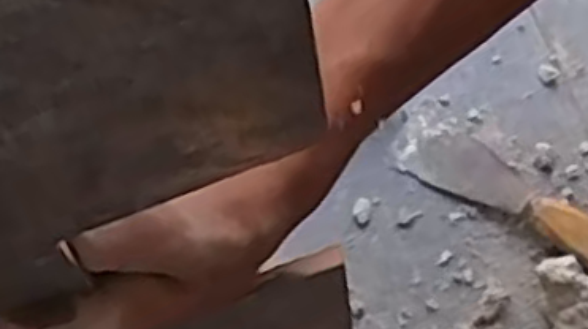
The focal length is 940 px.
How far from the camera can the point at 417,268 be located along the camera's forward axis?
19.91 inches

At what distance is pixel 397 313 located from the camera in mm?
494

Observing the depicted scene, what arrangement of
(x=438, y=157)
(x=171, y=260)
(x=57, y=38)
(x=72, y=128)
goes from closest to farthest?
(x=57, y=38)
(x=72, y=128)
(x=171, y=260)
(x=438, y=157)

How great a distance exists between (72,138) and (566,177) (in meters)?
0.362

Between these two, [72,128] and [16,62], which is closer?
[16,62]

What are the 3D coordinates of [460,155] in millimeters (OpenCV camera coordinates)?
(93, -5, 522)

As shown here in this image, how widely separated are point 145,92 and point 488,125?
0.354 meters

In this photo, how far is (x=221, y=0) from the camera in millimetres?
197

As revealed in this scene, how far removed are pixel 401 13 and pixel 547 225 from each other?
0.650ft

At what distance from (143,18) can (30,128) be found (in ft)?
0.135

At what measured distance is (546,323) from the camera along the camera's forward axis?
1.567ft

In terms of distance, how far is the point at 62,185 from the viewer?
0.779 feet

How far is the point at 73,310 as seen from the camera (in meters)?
0.285

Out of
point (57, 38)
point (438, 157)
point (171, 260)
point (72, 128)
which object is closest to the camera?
point (57, 38)

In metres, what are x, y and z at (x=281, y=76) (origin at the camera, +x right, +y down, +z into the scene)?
(-0.003, -0.021, 0.229)

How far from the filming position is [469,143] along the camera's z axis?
0.524m

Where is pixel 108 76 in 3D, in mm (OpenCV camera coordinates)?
(-41, -19, 206)

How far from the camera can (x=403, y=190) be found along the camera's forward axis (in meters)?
0.524

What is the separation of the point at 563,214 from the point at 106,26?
1.148 ft

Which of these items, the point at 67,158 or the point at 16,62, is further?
the point at 67,158

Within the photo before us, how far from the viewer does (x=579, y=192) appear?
516 millimetres

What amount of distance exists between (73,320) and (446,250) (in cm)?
26.9

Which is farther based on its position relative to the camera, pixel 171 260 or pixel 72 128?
pixel 171 260
